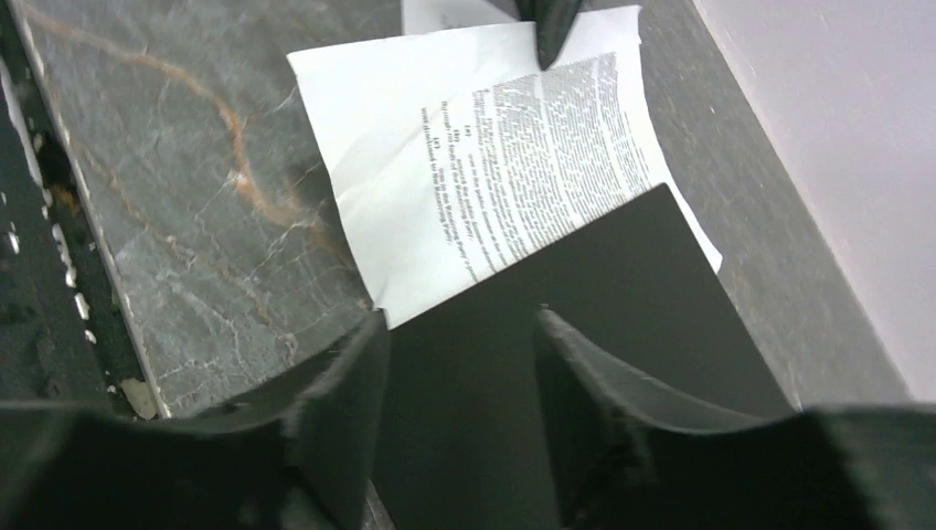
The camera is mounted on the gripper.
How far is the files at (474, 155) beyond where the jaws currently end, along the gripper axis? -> Around 10.2cm to go.
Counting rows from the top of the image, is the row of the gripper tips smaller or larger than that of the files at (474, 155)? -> The row number is larger for the gripper tips.
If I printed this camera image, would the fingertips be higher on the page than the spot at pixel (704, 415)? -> Yes.
